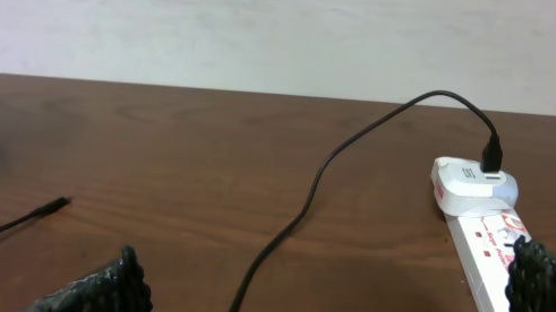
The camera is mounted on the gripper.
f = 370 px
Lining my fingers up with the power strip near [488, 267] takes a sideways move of 130 millimeters to the right.
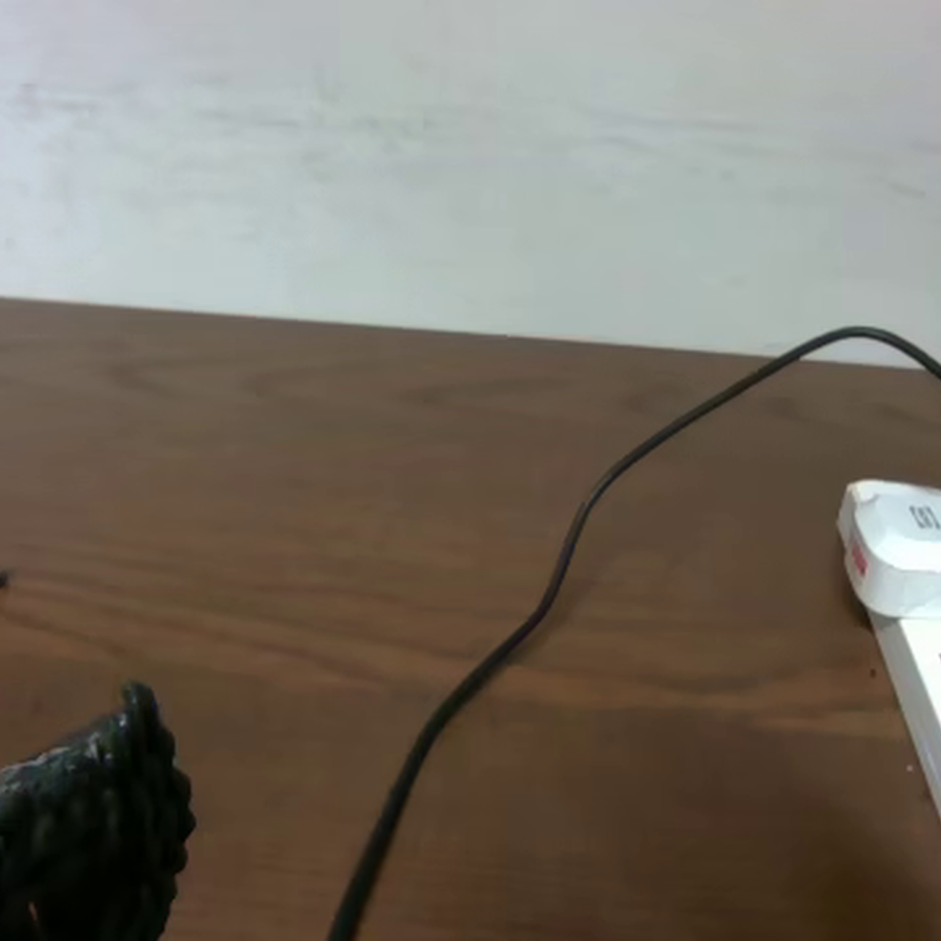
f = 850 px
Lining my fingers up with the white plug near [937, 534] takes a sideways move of 136 millimeters to the right.
